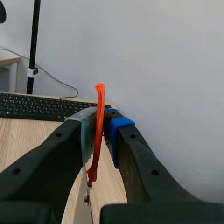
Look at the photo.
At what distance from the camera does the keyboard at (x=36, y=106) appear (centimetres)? Looks like 61.9 cm.
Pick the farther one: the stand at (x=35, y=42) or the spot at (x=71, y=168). That's the stand at (x=35, y=42).
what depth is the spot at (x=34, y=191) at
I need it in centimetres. About 6.4 cm from the camera.
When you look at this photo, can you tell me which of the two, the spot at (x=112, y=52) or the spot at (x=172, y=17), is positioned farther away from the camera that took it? The spot at (x=112, y=52) is farther.
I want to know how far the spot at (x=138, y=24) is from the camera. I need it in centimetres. Somewhere near 65.9 cm.
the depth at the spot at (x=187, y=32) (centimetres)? I'd estimate 60.6 cm.
